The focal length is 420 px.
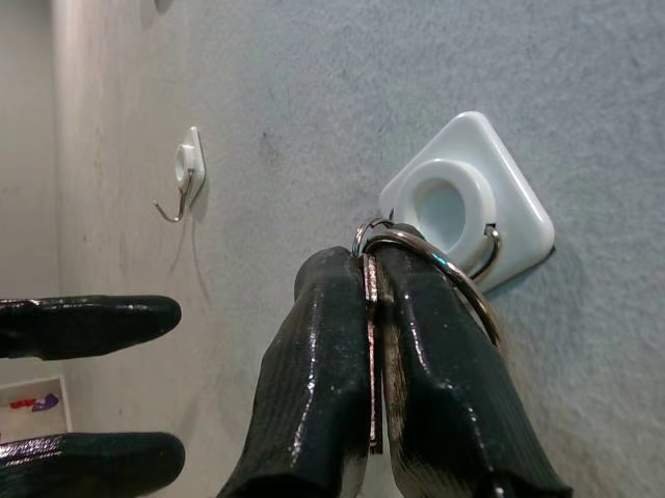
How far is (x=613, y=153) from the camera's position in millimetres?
80

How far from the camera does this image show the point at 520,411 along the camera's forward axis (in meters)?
0.064

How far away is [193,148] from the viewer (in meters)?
0.270

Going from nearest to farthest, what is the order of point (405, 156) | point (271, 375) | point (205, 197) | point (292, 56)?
point (271, 375) → point (405, 156) → point (292, 56) → point (205, 197)

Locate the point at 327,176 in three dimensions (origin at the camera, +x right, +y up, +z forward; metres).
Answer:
(-0.002, 0.024, 0.154)

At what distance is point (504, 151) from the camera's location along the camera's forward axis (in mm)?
96

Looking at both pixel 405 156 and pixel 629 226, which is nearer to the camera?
pixel 629 226

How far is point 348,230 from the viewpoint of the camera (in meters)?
0.144

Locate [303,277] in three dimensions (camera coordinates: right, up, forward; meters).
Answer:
(-0.006, -0.008, 0.087)

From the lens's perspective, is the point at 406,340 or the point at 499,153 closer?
the point at 406,340

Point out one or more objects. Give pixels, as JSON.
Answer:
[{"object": "key ring", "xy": [436, 259]}]

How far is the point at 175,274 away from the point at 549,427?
11.11 inches

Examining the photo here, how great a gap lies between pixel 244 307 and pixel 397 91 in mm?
134

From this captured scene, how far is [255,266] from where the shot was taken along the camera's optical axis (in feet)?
0.668

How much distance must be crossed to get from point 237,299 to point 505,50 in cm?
17.1

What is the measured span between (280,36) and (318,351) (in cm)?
16.1

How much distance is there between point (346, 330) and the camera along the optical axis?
6.4cm

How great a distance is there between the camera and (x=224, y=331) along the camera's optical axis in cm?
23.5
